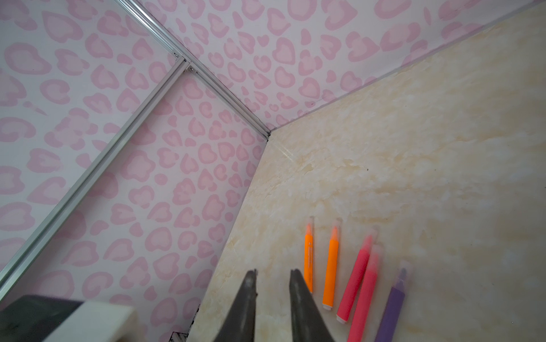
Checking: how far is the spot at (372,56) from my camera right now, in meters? ~0.481 meters
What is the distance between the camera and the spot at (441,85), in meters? ~0.351 meters
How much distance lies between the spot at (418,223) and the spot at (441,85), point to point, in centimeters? ~25.5 centimeters
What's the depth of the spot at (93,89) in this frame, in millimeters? ~523 millimeters
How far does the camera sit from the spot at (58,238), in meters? ~0.452 meters
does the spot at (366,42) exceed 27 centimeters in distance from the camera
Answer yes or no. yes
